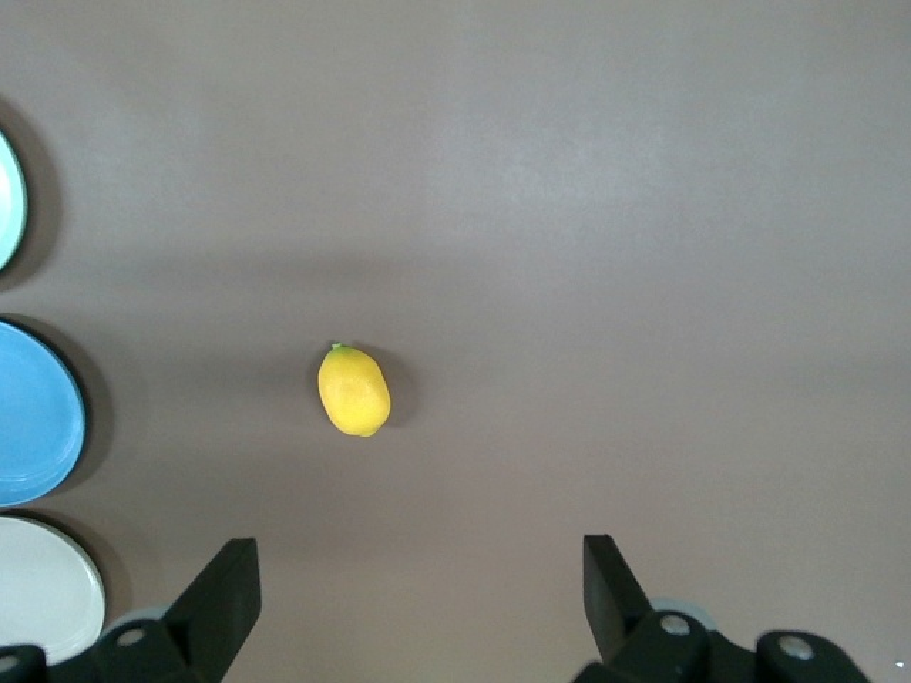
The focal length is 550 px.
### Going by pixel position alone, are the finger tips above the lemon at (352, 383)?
No

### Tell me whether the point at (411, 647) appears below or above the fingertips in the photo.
Below

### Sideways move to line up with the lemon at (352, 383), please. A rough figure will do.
Left: 3 inches

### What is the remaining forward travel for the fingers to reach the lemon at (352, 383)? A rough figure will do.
Approximately 13 inches

